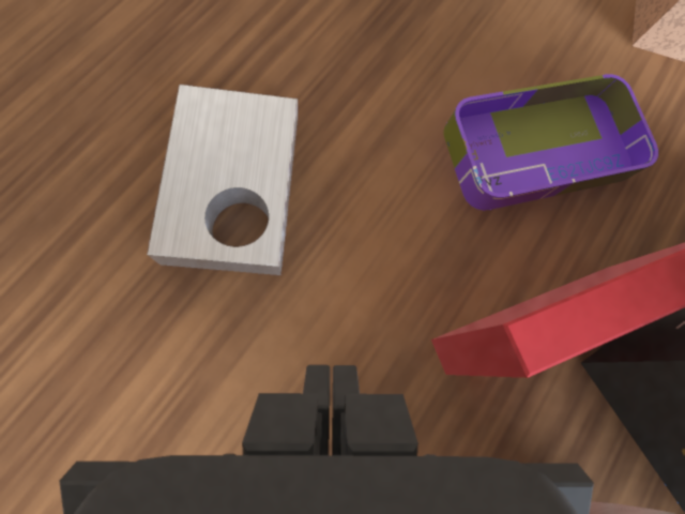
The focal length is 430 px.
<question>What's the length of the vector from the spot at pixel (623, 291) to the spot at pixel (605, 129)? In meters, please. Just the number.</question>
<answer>0.120</answer>
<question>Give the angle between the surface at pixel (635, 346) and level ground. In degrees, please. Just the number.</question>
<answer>90</answer>
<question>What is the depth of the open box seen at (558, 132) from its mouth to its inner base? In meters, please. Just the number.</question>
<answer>0.013</answer>
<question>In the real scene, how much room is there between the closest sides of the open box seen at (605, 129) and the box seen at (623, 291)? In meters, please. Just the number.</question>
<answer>0.036</answer>
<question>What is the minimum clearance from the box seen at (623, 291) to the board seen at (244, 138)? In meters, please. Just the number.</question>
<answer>0.064</answer>
